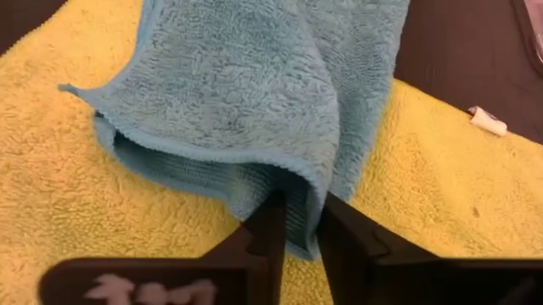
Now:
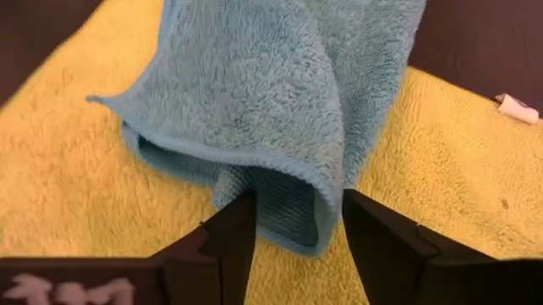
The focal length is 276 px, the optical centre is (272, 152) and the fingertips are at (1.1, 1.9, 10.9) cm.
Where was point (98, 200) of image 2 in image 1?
[61, 203]
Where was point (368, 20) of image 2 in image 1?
[356, 23]
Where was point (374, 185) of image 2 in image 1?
[353, 192]
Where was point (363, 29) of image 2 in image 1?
[351, 32]
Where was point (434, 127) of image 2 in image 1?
[412, 136]
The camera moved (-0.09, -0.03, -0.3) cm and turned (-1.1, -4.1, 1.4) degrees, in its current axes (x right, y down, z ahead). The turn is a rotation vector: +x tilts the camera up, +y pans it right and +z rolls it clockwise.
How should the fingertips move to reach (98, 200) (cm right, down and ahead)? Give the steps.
Match in image 1: (61, 203)
Lens distortion: small
With the camera's turn undone = (61, 203) rotated by (1.1, 4.1, -1.4) degrees = (93, 200)
Disparity in x = 93 − 98 = -5 px, too small to triangulate
Depth ≈ 12.3 cm
Right of the camera ≈ -7.9 cm
Down from the camera ≈ 2.1 cm
Offset = (right, down, depth) − fingertips = (-7.9, 2.1, 12.3) − (1.1, 1.9, 10.9) = (-9.0, 0.2, 1.4) cm
If I closed now, would that point be between the fingertips? no
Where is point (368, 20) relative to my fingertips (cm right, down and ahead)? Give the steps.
Match in image 1: (356, 23)
Lens distortion: small
With the camera's turn undone = (356, 23) rotated by (1.1, 4.1, -1.4) degrees = (376, 11)
Disparity in y = 11 − 20 = -9 px, too small to triangulate
Depth ≈ 14.6 cm
Right of the camera = (x − centre x) × depth / focal length = (368 − 272) × 14.6 / 276 = 5.1 cm
Down from the camera = (y − centre y) × depth / focal length = (20 − 152) × 14.6 / 276 = -7.0 cm
Offset = (right, down, depth) − fingertips = (5.1, -7.0, 14.6) − (1.1, 1.9, 10.9) = (4.0, -8.9, 3.7) cm
If I closed now, would that point be between the fingertips? no
